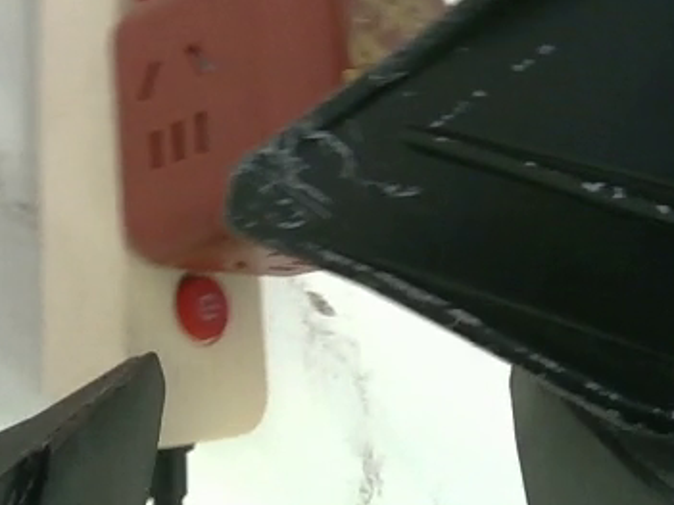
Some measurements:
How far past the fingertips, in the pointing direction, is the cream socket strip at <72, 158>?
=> 4.8 cm
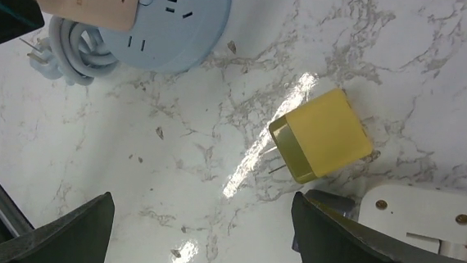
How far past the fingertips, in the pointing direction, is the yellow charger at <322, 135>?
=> 4.2 cm
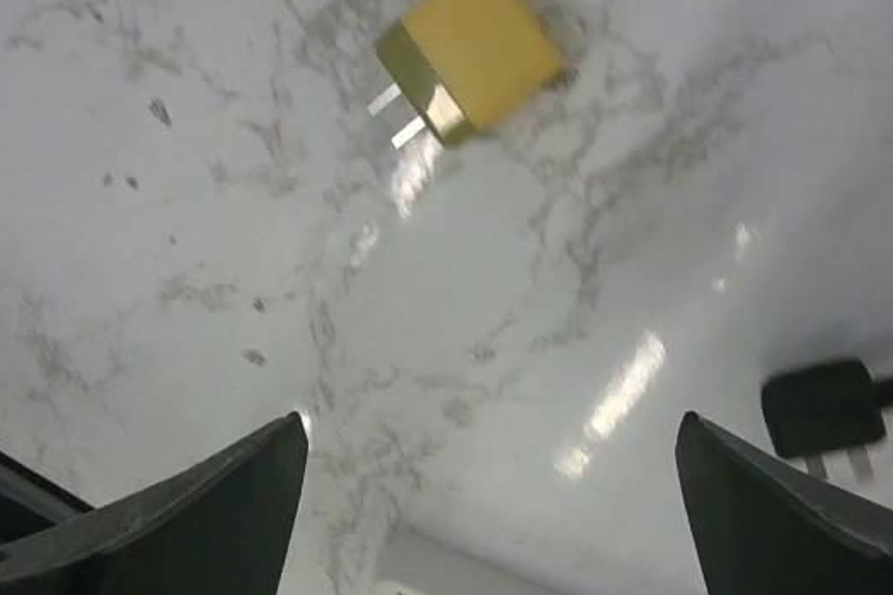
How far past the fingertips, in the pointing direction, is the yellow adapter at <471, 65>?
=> 11.1 cm
